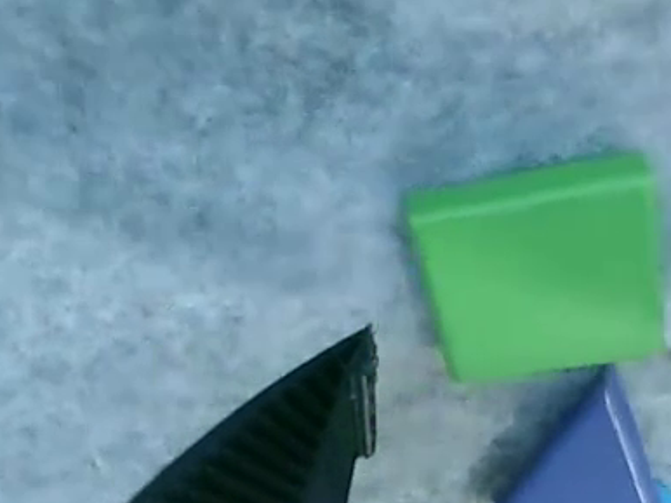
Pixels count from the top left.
the green square width:
0.034 meters
